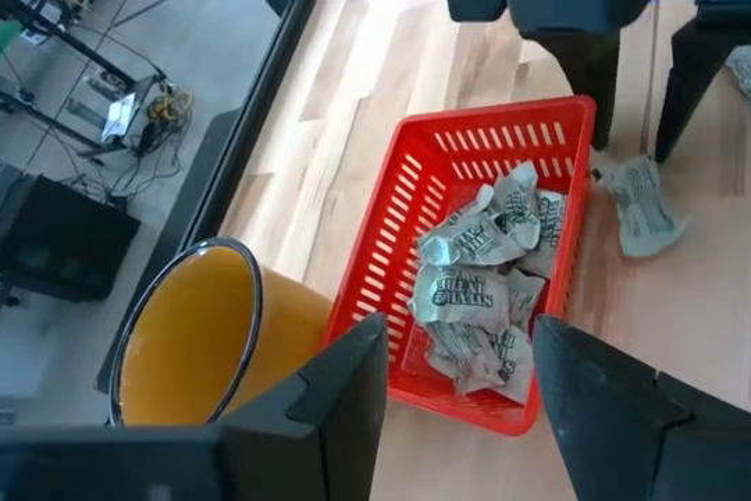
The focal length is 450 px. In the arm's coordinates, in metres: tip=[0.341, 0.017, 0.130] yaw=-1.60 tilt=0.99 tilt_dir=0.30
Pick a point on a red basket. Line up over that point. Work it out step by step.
Red basket: at (455, 148)
Spot straight below the gripper: (568, 427)
Offset right in the image ≈ -0.030 m
Offset up in the image ≈ 0.150 m
Image right, in the arm's axes = (cos(yaw), sin(yaw)) = (cos(-1.60), sin(-1.60)) = (-0.029, -1.000)
Image up, in the arm's axes = (-sin(yaw), cos(yaw)) = (1.000, -0.029)
Move = offset right * image right + offset up * image up = -0.030 * (-0.029, -1.000) + 0.150 * (1.000, -0.029) = (0.151, 0.026) m
Target = tip + move = (0.341, 0.017) + (0.151, 0.026) = (0.492, 0.043) m
Length of the move = sqrt(0.151^2 + 0.026^2) = 0.153 m
Already lined up (within 0.02 m)? 0.153 >= 0.02, so no
